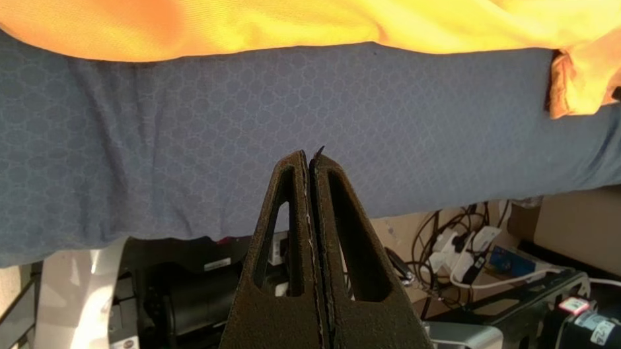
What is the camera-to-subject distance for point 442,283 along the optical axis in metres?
1.309

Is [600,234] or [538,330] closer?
[538,330]

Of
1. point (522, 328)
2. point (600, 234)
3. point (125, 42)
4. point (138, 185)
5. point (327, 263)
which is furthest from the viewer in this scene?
point (600, 234)

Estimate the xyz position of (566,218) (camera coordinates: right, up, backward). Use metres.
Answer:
(0.756, -0.132, -1.351)

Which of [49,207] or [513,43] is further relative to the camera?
[513,43]

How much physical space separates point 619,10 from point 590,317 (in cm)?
39.4

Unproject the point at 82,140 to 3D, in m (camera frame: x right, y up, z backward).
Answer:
(-0.085, 0.013, -0.153)

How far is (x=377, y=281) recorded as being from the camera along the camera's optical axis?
3.59 inches

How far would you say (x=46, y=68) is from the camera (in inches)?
5.27

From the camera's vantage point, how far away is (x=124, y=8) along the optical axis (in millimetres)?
132

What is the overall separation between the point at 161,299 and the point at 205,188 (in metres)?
0.465

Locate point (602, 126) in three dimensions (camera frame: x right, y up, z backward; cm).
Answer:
(27.0, 4.4, -42.7)

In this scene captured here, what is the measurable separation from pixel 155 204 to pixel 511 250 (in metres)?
1.465

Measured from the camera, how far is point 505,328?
48.6 cm

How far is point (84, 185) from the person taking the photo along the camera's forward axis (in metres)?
0.166

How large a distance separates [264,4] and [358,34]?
0.052 metres

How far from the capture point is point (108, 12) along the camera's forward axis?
0.129 m

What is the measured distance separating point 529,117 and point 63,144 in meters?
0.321

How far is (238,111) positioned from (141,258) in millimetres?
435

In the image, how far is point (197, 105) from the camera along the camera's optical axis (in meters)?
0.177

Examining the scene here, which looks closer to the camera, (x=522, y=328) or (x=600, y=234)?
(x=522, y=328)

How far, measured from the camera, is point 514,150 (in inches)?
13.94

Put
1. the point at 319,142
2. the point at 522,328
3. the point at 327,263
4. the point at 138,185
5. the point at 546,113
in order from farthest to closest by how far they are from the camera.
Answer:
the point at 522,328
the point at 546,113
the point at 319,142
the point at 138,185
the point at 327,263
